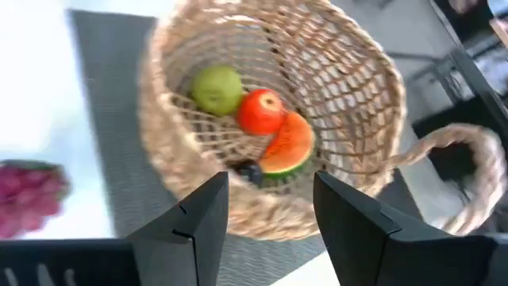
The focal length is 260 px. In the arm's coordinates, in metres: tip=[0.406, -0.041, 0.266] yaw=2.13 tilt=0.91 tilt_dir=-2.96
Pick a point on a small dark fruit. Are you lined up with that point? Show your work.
Small dark fruit: pixel (250, 172)
Where the gripper would land if it went straight down: (172, 241)
Error right in the image ≈ 0.090 m
Error up in the image ≈ 0.095 m
Image right, in the arm's axes = (cos(yaw), sin(yaw)) = (cos(2.13), sin(2.13)) = (-0.531, 0.848)
Image up, in the arm's axes = (-sin(yaw), cos(yaw)) = (-0.848, -0.531)
Move = error right × image right + error up × image up = 0.090 × (-0.531, 0.848) + 0.095 × (-0.848, -0.531) = (-0.128, 0.026) m
Goal = tip + move = (0.406, -0.041) + (-0.128, 0.026) = (0.278, -0.015) m
Length of the move = √((-0.128)² + 0.026²) = 0.131 m
Lined up (within 0.02 m)? 0.131 ≥ 0.02, so no
